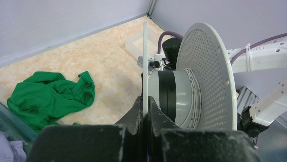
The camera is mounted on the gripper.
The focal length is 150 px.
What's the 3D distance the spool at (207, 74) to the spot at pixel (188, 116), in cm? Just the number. 5.0
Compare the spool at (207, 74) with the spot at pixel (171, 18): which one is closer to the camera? spool at (207, 74)
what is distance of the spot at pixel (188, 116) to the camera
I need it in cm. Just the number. 15.8
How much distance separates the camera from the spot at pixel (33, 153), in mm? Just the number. 30
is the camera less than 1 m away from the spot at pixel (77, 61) Yep
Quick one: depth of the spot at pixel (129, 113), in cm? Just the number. 9.7
